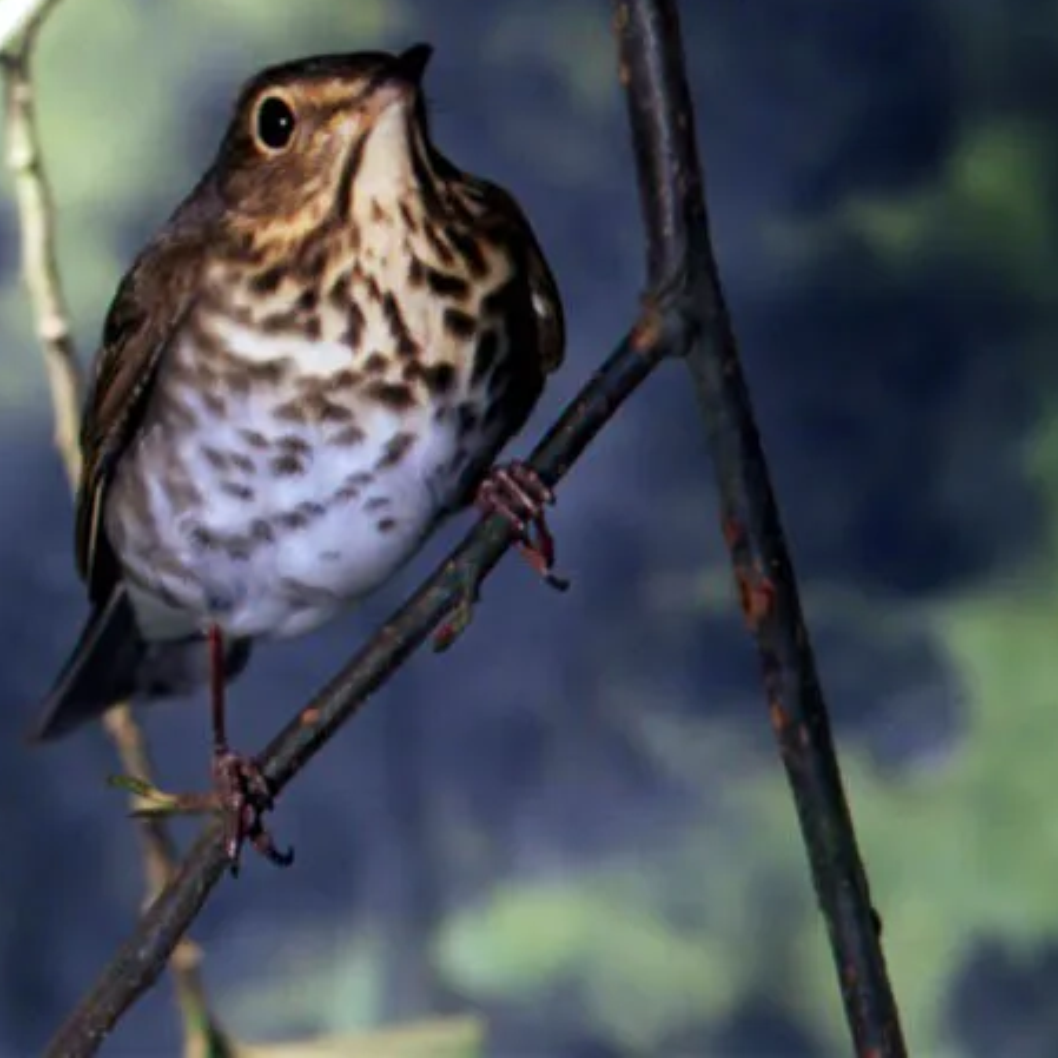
depth from camera for the bird near (300, 397)
[mm] Reply in plain English.
=> Along the camera's viewing axis, the bird near (300, 397) is 469 millimetres out.
Need depth of pixel (665, 116) from the camera. [mm] Reply in plain English.
=> The distance between the lens and pixel (665, 116) is 396 millimetres.
If I'm looking through this camera, how far away is pixel (321, 81) (mm)? Reply in plain English.
=> From the lens, pixel (321, 81) is about 440 millimetres away.
Does the gap between the lens and pixel (368, 491) exceed 1000 millimetres?
=> No
i need the depth for pixel (109, 484)
[mm] Reply in plain English.
=> The depth of pixel (109, 484) is 493 millimetres.
Between the bird near (300, 397) and pixel (321, 81), how far is it (mm)? Reply in plain English.
=> The 3D distance between pixel (321, 81) and the bird near (300, 397) comes to 48 millimetres.
What distance separates pixel (665, 116) from pixel (368, 491) (mm)? Reply in plain English.
=> Between pixel (665, 116) and pixel (368, 491), the distance is 89 millimetres.
